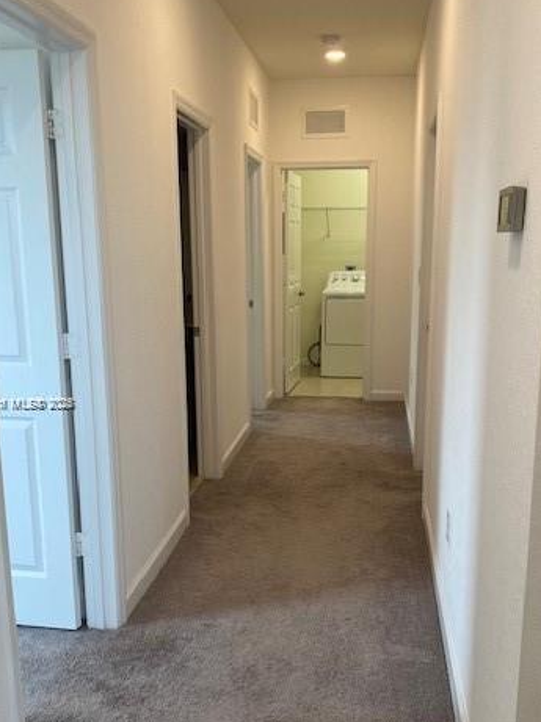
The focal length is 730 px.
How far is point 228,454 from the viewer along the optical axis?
4.66m

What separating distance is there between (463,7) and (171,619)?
2.44m

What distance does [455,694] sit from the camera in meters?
2.21

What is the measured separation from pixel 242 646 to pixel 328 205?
6.32 metres

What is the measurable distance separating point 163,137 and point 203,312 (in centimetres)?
115

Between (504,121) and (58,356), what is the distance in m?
1.61

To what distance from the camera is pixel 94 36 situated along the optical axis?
2.47m

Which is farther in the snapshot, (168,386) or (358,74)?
(358,74)

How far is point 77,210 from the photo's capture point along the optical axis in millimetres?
2485

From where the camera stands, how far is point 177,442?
11.6 ft

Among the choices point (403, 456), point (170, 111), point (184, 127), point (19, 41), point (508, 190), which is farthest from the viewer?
point (403, 456)

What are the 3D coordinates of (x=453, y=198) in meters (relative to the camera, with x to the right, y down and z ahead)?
(0.69, -0.61, 2.78)

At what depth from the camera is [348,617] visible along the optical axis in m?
2.78

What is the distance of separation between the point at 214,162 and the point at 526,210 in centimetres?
306

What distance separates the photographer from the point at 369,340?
21.2 feet

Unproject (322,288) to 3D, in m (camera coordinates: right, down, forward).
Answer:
(0.59, -0.81, 8.38)

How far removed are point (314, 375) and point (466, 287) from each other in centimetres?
562

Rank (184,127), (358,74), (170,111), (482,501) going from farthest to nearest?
(358,74)
(184,127)
(170,111)
(482,501)

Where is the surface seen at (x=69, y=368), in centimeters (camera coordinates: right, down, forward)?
(-71, 3, 258)

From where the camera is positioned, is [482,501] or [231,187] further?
[231,187]

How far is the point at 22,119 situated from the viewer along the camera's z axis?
2.44 meters

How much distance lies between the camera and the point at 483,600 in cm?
178

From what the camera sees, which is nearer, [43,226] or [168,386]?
[43,226]
